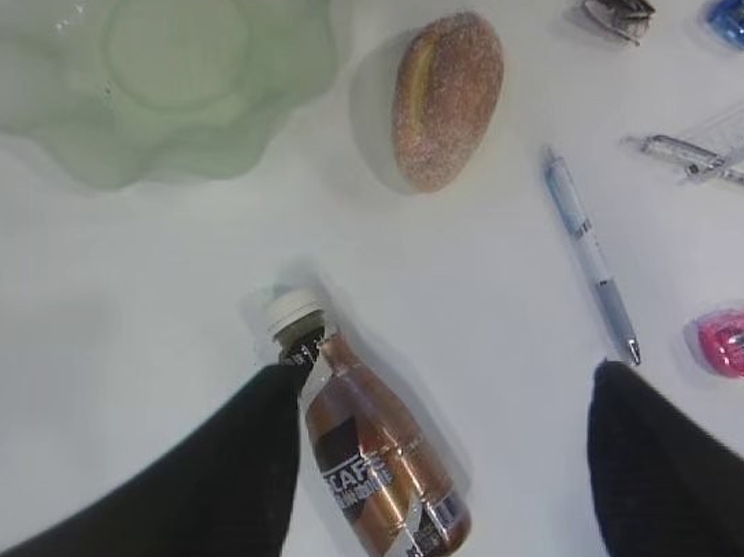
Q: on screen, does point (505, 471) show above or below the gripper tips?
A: below
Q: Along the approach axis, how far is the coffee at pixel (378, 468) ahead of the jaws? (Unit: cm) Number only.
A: 18.2
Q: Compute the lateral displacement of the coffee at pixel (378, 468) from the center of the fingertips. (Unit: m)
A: left 0.031
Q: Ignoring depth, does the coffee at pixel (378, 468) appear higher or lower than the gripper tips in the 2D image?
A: lower
